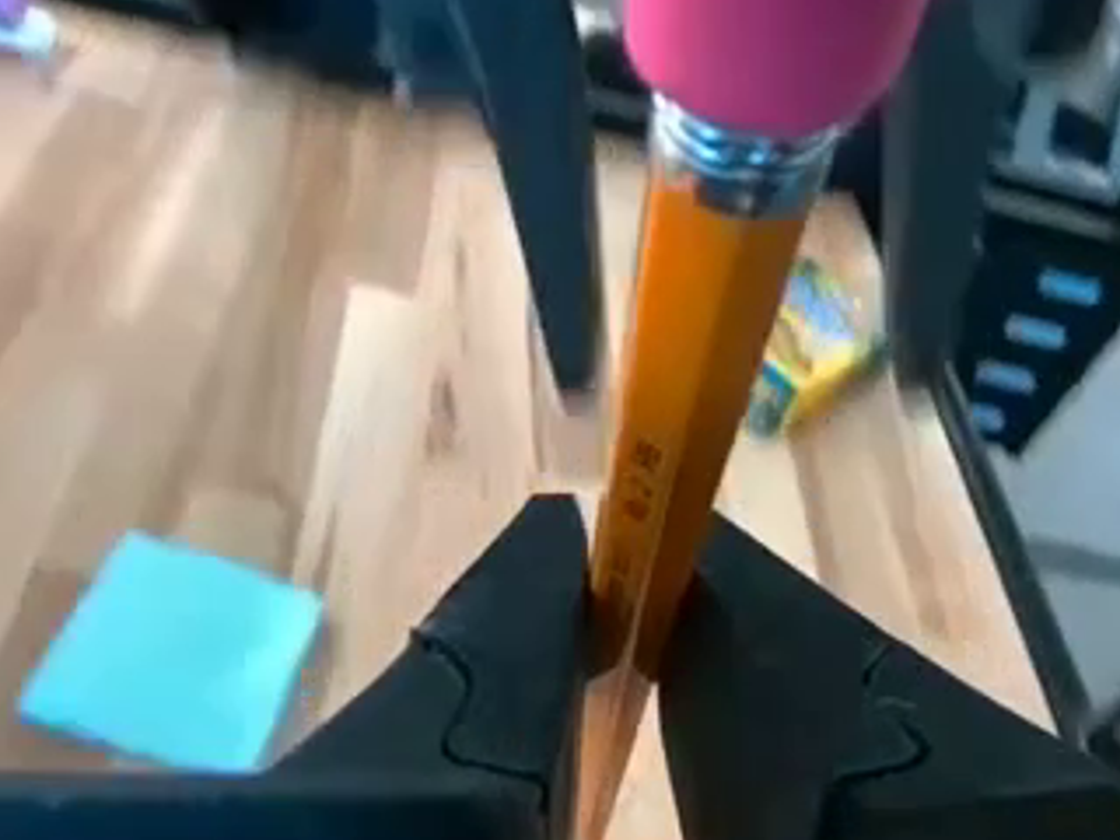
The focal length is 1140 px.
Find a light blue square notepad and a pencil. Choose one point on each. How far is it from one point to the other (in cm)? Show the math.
Light blue square notepad: pixel (162, 680), depth: about 37.3 cm
Pencil: pixel (691, 414), depth: about 7.2 cm
Offset in the image plane: about 16.7 cm
Depth offset = 37.3 - 7.2 = 30.1 cm
Total distance = sqrt(offset in the image plane^2 + depth offset^2) = sqrt(16.7^2 + 30.1^2) = 34.4 cm
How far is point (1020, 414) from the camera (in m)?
0.882
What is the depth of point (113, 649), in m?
0.377
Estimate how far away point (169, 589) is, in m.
0.398
